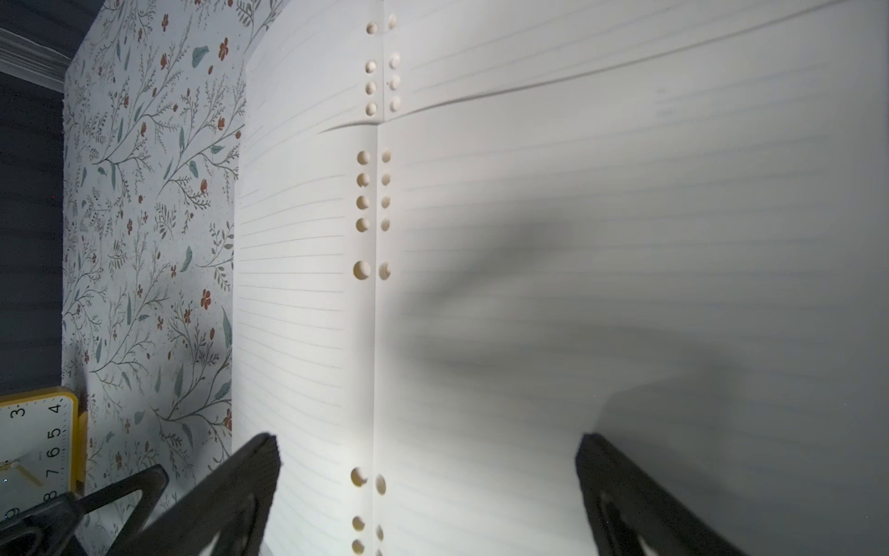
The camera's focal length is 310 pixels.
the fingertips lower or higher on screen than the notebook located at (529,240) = Lower.
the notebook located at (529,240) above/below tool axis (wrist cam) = Up 4.6 cm.
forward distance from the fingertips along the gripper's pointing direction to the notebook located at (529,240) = 4.6 cm.
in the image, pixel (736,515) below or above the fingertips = Below.
